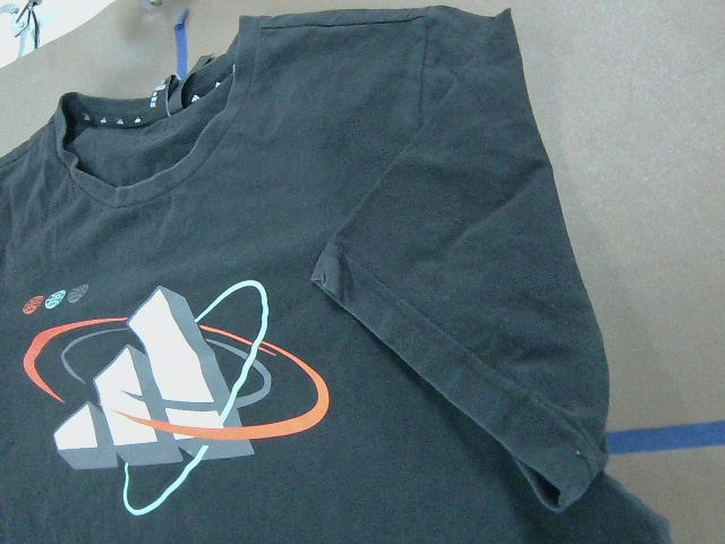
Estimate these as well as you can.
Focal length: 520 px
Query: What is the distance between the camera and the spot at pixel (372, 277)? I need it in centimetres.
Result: 29.5 cm
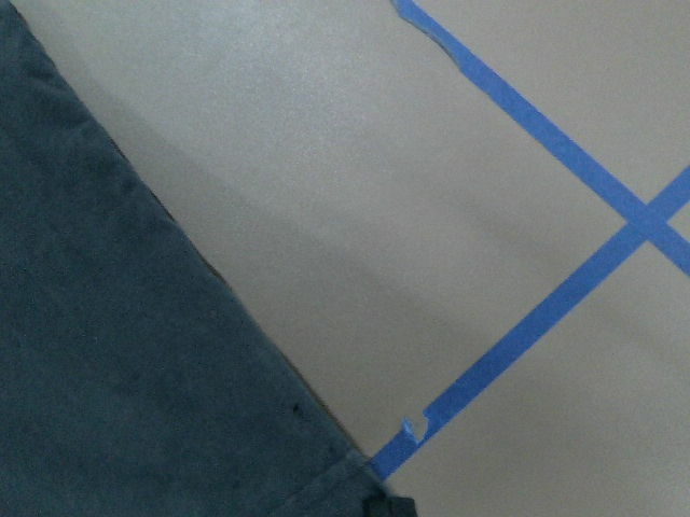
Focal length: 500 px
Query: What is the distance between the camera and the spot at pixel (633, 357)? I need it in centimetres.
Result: 19.6 cm
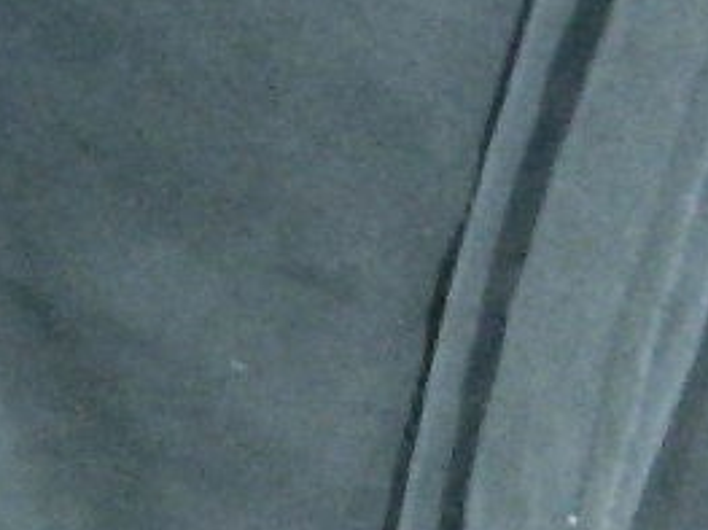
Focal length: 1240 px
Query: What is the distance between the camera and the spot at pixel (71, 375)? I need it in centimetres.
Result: 15.6 cm
